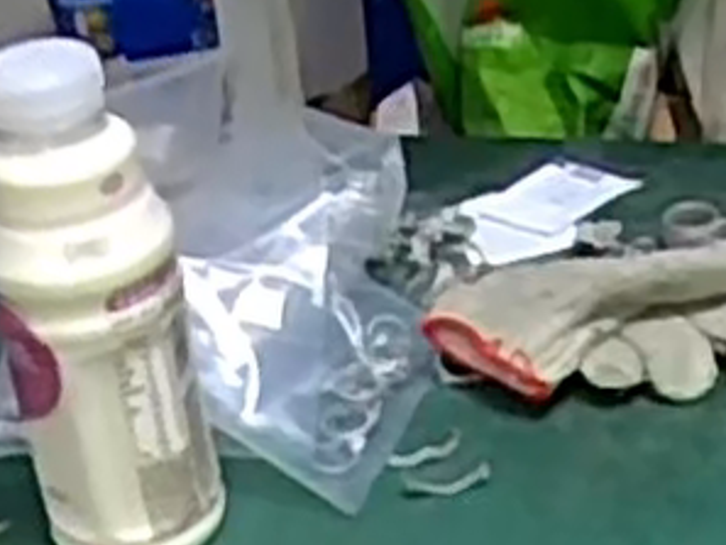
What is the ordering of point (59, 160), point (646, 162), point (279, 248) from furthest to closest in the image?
point (646, 162) → point (279, 248) → point (59, 160)

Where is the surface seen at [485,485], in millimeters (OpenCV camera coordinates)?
(49, 84, 669)

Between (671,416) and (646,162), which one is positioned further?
(646,162)

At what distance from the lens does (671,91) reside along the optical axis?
180.6 centimetres

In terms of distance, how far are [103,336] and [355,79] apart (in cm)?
145.5

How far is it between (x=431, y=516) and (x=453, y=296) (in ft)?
0.418

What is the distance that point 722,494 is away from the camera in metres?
0.639

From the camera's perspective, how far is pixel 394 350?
751 mm

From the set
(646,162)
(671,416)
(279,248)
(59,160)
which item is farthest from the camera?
(646,162)

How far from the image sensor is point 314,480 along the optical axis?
2.246ft

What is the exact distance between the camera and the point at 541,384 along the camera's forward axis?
695mm

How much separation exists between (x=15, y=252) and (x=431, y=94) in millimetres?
1397

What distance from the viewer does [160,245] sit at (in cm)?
59.6

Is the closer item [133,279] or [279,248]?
[133,279]

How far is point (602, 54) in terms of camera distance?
1.770m

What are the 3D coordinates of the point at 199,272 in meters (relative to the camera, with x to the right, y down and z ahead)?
(-0.070, 0.000, 0.740)

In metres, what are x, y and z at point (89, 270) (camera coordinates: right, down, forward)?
(-0.092, -0.001, 0.578)

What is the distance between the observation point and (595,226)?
844 mm

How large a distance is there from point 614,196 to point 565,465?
0.788 ft

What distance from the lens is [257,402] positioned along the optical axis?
718mm

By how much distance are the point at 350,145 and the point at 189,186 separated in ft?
0.279

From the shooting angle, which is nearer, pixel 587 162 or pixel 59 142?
pixel 59 142

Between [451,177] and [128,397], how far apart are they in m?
0.335
